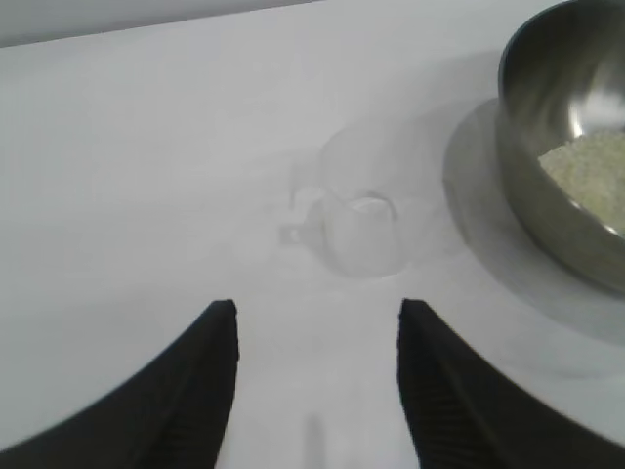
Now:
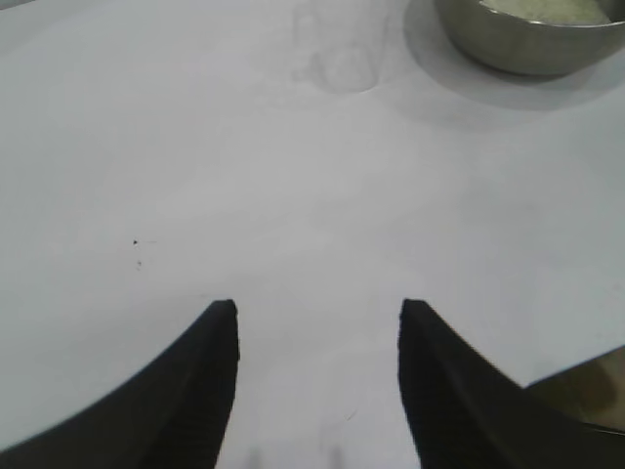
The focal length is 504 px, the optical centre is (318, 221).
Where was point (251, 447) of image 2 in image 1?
out of view
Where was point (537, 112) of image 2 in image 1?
out of view
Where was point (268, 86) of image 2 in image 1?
[245, 250]
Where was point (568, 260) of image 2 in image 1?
out of view
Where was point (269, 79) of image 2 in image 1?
[248, 239]
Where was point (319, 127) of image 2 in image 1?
[315, 335]
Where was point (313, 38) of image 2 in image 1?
[319, 178]
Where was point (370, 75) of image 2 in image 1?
[396, 251]
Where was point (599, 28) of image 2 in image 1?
out of view
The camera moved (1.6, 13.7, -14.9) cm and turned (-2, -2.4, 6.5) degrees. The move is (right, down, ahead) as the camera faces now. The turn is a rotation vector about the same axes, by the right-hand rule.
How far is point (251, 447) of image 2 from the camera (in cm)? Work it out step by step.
In image 1: out of view, so can't triangulate
Estimated depth ≈ 31.4 cm
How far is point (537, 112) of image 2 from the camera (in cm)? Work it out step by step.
In image 1: out of view, so can't triangulate
Estimated depth ≈ 43.7 cm
